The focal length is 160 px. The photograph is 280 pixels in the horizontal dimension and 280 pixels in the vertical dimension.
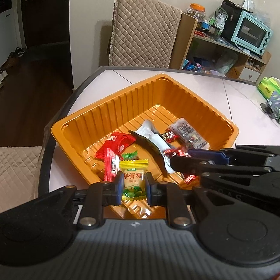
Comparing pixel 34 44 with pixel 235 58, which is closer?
pixel 235 58

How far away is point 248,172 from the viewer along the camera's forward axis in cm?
10.8

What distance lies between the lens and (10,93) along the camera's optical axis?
130.9 cm

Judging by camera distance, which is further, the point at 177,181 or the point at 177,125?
the point at 177,125

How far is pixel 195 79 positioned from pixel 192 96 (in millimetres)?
234

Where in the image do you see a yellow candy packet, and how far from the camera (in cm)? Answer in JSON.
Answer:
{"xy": [134, 181], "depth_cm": 15.5}

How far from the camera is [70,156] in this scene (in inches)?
7.48

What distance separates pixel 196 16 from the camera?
0.833 meters

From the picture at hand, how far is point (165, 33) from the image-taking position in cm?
88.5

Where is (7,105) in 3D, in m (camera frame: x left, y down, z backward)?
(1.370, -0.354, -1.209)

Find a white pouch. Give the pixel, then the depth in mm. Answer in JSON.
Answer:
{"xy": [152, 140], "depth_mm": 281}

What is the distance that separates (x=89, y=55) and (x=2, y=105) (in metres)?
1.091

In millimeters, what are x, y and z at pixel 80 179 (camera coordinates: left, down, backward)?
(96, 64, -242)

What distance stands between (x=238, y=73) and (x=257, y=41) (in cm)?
38.7

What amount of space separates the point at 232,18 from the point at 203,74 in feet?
2.701

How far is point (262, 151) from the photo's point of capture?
14.8 centimetres

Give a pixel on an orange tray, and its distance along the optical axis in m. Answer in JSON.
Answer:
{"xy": [117, 103], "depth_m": 0.281}

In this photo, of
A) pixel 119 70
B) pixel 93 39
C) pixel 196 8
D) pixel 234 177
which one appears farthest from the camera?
pixel 93 39

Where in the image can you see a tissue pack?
[272, 86]

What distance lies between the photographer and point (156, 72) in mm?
481

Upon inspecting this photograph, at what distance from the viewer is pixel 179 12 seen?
0.773 metres
